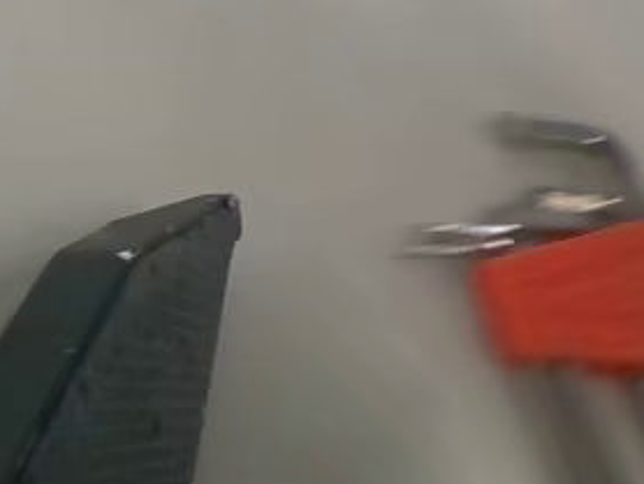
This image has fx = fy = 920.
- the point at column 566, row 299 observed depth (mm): 142
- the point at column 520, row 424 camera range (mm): 135
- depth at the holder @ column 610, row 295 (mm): 147
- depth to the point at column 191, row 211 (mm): 96
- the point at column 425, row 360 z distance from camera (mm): 132
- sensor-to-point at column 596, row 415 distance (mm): 144
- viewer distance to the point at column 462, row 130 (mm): 165
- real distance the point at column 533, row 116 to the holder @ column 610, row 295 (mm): 47
